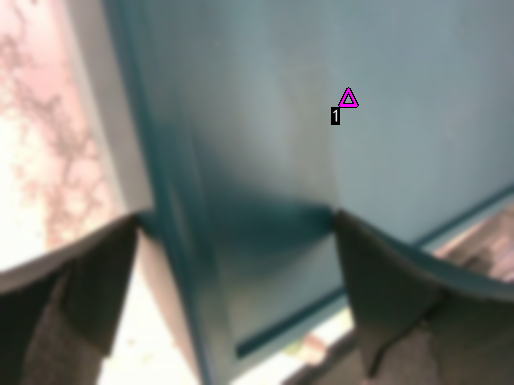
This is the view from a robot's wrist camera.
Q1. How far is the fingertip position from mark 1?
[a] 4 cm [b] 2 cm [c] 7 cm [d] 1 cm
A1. [c]

